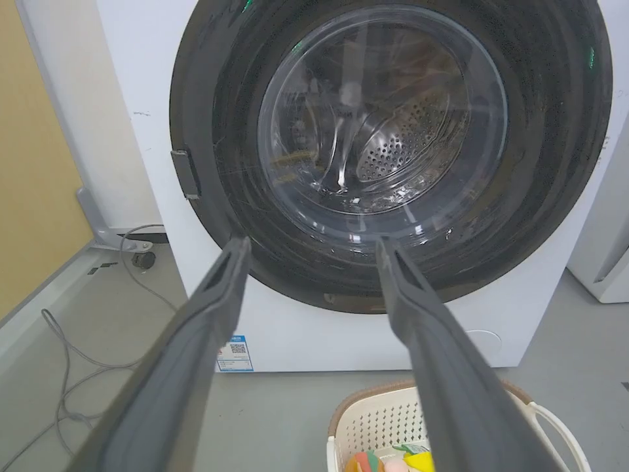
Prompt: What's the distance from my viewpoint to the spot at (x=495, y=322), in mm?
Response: 553 mm from the camera.

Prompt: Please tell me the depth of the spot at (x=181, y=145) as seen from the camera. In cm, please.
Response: 36.9 cm or so.

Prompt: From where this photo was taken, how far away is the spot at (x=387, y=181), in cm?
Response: It's about 46.6 cm away.

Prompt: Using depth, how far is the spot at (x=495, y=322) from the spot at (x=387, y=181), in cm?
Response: Looks like 32.3 cm.

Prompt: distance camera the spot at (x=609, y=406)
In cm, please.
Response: Maybe 56.9 cm.

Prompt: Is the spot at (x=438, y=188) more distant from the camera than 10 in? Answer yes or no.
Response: Yes.

